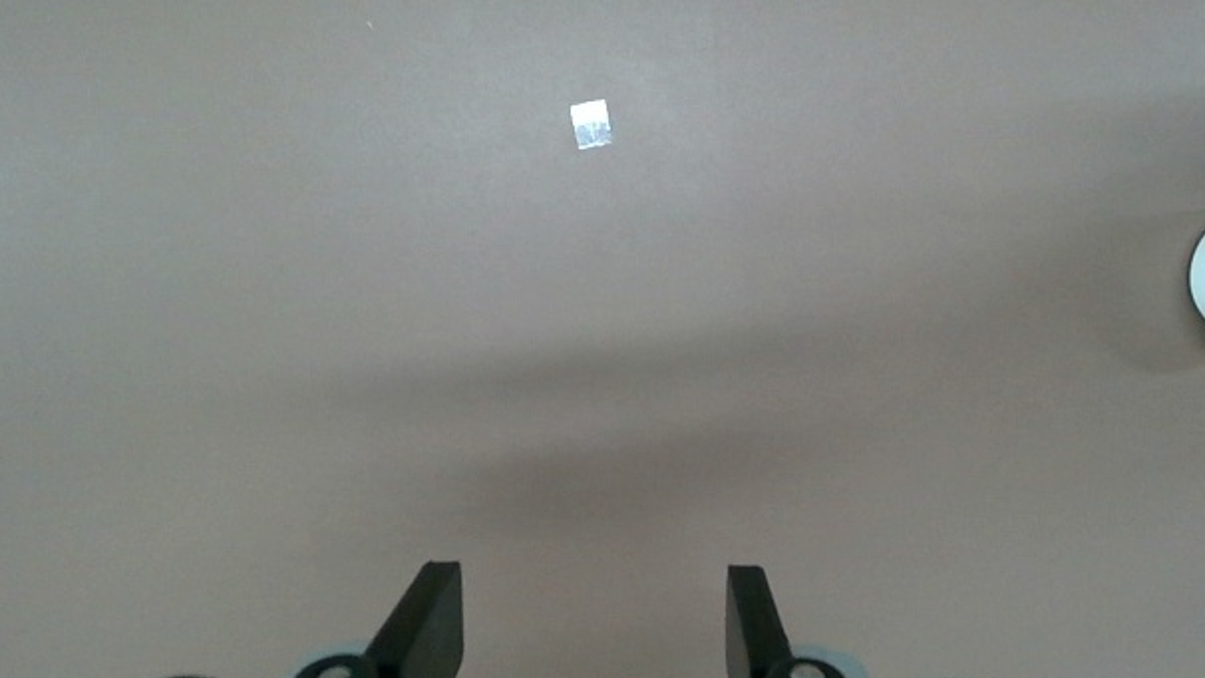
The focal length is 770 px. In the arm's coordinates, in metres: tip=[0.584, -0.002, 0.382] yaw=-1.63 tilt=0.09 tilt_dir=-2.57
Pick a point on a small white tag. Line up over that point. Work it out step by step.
Small white tag: at (589, 118)
Where the gripper would land: (600, 313)
Error right in the image ≈ -0.004 m
Error up in the image ≈ 0.135 m
Image right, in the arm's axes = (cos(yaw), sin(yaw)) = (cos(-1.63), sin(-1.63)) = (-0.059, -0.998)
Image up, in the arm's axes = (-sin(yaw), cos(yaw)) = (0.998, -0.059)
Move = error right × image right + error up × image up = -0.004 × (-0.059, -0.998) + 0.135 × (0.998, -0.059) = (0.135, -0.004) m
New position = tip + move = (0.584, -0.002) + (0.135, -0.004) = (0.719, -0.006) m
Length of the move = √(0.135² + (-0.004)²) = 0.135 m
Already lined up (within 0.02 m)? 0.135 ≥ 0.02, so no
